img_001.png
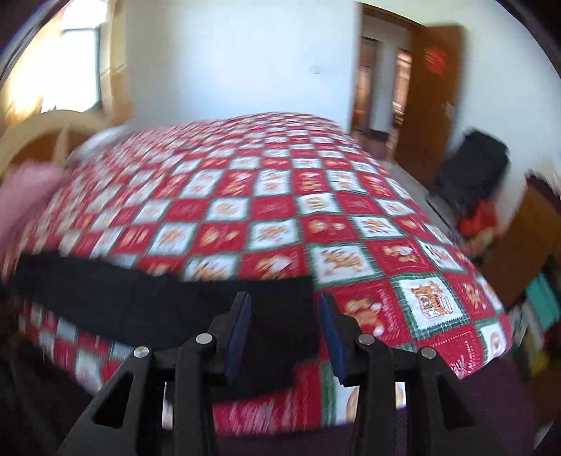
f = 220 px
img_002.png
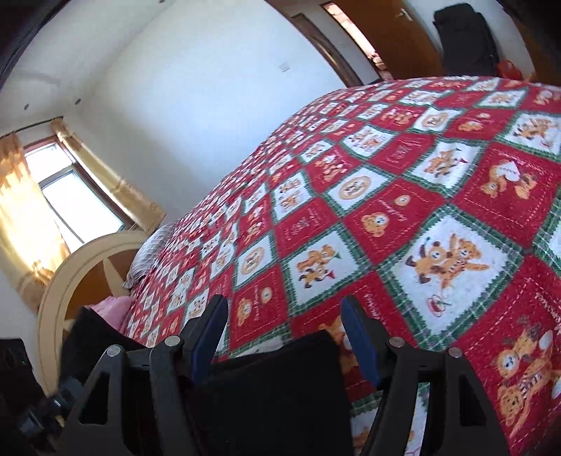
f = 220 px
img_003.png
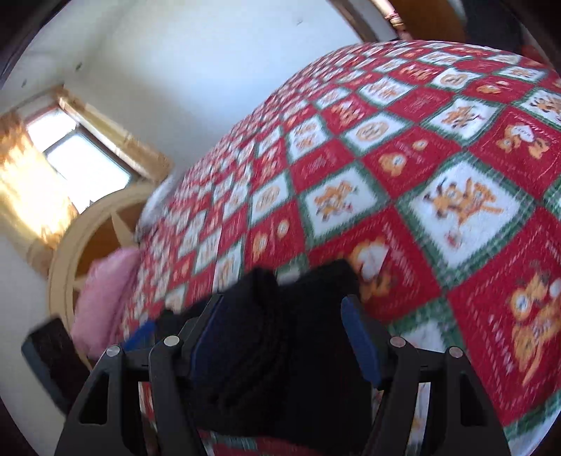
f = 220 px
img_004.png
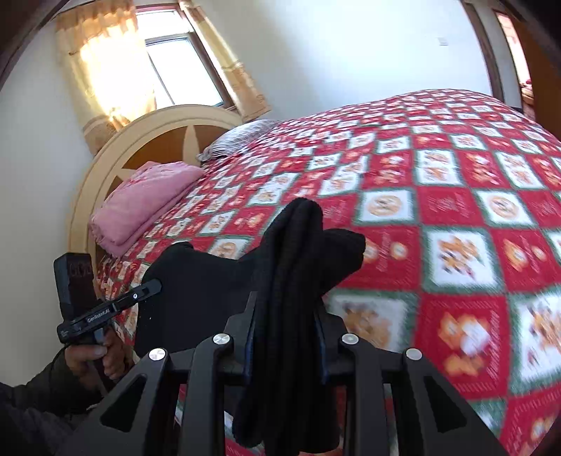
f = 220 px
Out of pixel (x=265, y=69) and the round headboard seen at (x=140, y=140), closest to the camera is the round headboard seen at (x=140, y=140).
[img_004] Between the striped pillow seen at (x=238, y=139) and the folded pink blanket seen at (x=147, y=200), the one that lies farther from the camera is the striped pillow.
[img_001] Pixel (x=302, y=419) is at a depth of 0.129 metres.
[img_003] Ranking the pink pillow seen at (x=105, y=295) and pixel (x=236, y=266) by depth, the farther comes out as the pink pillow seen at (x=105, y=295).
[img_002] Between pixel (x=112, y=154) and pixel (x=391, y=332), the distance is 2.996 metres.
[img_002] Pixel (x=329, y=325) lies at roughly 0.173 metres from the camera.
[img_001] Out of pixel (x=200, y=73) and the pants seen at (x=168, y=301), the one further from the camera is pixel (x=200, y=73).
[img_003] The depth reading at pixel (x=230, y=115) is 2.005 metres.
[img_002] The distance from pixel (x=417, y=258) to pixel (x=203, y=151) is 2.429 metres.
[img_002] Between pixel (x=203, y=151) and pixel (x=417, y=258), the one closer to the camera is pixel (x=417, y=258).
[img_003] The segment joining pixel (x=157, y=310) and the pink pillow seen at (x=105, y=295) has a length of 0.536 metres.
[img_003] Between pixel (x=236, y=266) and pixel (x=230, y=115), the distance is 2.266 metres.
